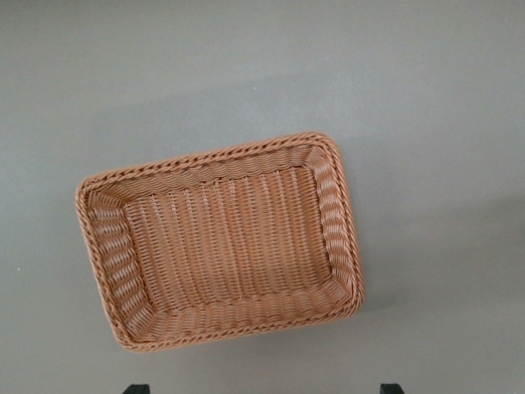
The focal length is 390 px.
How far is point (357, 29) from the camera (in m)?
0.52
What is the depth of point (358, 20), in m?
0.52
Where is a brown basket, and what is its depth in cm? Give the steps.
Location: (218, 241)
Edge pixels: (93, 271), (353, 219)
Size in pixels = √((353 − 93)² + (271 − 219)²) = 265 px
Physical size ≈ 34.6 cm
Distance = focal length × physical size ÷ size in pixels = 390 × 34.6 ÷ 265 = 50.9 cm
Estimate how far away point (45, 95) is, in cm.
53.5
